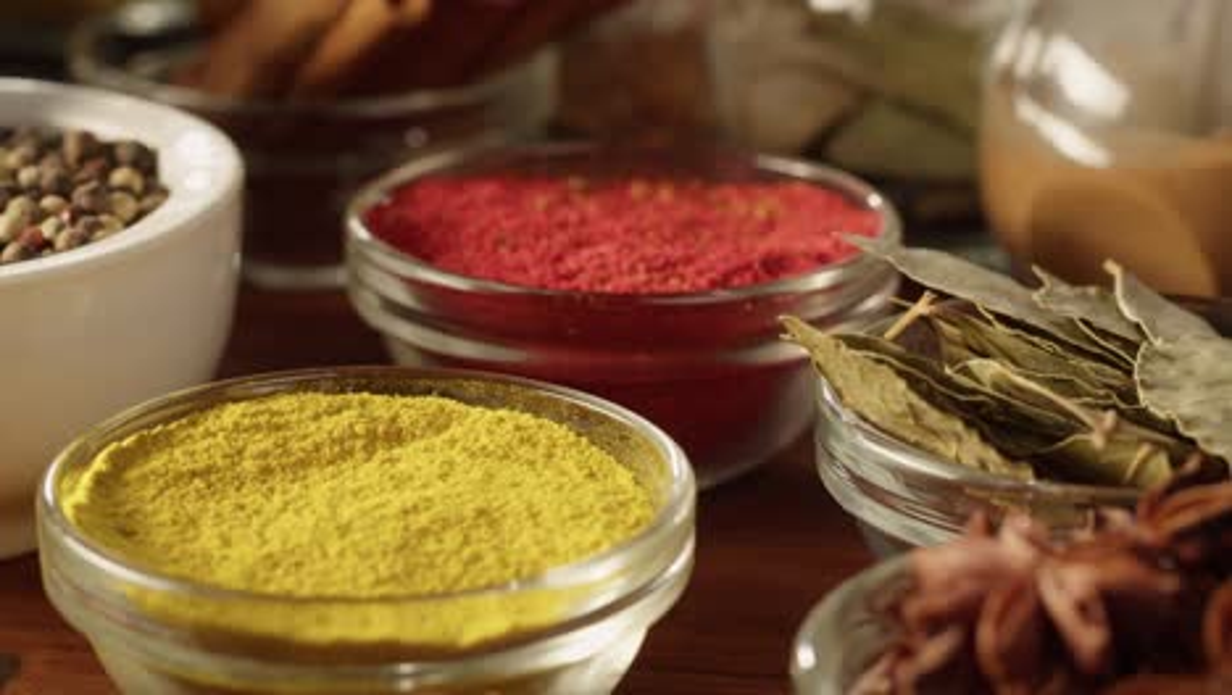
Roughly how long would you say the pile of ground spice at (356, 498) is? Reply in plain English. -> Based on the photo, the length of the pile of ground spice at (356, 498) is estimated at 73 millimetres.
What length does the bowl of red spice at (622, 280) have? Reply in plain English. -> At full length, the bowl of red spice at (622, 280) measures close to 80 millimetres.
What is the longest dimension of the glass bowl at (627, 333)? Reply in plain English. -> At its longest, the glass bowl at (627, 333) measures roughly 78 millimetres.
